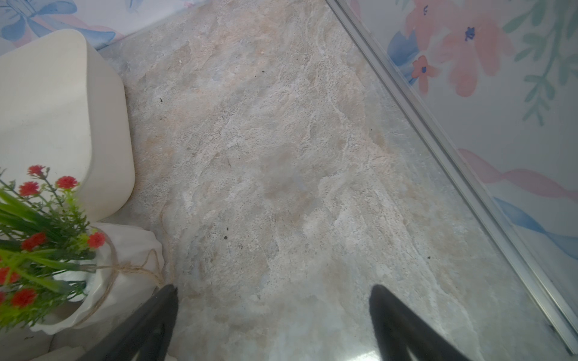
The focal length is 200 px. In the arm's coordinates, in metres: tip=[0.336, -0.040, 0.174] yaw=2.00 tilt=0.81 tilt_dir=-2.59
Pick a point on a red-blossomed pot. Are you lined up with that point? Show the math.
Red-blossomed pot: at (135, 241)
Spot straight below the gripper: (295, 273)
Gap right in the image ≈ -0.181 m
Gap up in the image ≈ 0.031 m
Image right, in the arm's axes = (cos(yaw), sin(yaw)) = (cos(2.00), sin(2.00)) = (-0.416, 0.909)
Image up, in the arm's axes = (-sin(yaw), cos(yaw)) = (-0.909, -0.416)
Move = gap right × image right + gap up × image up = -0.181 × (-0.416, 0.909) + 0.031 × (-0.909, -0.416) = (0.047, -0.177) m
New position = tip + move = (0.336, -0.040) + (0.047, -0.177) = (0.383, -0.217) m
Distance to move = √(0.047² + (-0.177)²) = 0.183 m
Lined up (within 0.02 m)? 0.183 ≥ 0.02, so no
